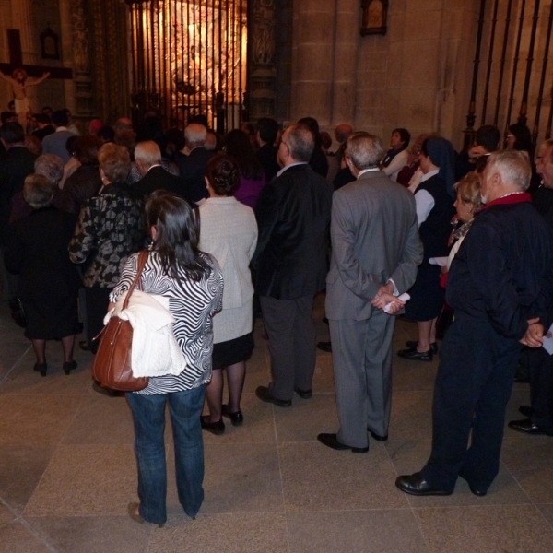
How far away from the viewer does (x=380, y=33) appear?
8.97 meters

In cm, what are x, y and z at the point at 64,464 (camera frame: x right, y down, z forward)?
(-127, 112, 367)

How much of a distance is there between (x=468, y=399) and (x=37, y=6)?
48.3 feet

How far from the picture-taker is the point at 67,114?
8289mm

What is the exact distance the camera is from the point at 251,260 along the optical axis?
13.5 feet

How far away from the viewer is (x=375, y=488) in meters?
3.49

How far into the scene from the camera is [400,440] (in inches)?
159

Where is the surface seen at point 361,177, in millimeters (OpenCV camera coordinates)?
(487, -566, 3494)

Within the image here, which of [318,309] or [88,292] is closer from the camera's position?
[88,292]

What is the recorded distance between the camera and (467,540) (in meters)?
3.07

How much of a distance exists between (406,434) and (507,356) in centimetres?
123

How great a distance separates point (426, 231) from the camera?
4.97 m

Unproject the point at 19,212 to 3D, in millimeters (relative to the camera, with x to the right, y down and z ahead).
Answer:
(-2153, -537, 5133)

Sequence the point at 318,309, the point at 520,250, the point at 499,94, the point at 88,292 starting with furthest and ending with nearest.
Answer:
the point at 499,94
the point at 318,309
the point at 88,292
the point at 520,250

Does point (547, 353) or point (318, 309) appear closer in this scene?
point (547, 353)

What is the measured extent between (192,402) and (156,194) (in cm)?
106

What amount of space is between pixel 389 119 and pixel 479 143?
10.7 ft

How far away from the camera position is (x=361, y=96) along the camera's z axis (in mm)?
9461

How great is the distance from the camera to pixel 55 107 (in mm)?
15242

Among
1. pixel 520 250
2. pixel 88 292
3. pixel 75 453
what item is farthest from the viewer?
pixel 88 292

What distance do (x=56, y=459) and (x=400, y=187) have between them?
2.62m

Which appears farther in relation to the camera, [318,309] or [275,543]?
[318,309]

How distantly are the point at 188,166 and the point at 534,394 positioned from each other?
3.60 metres
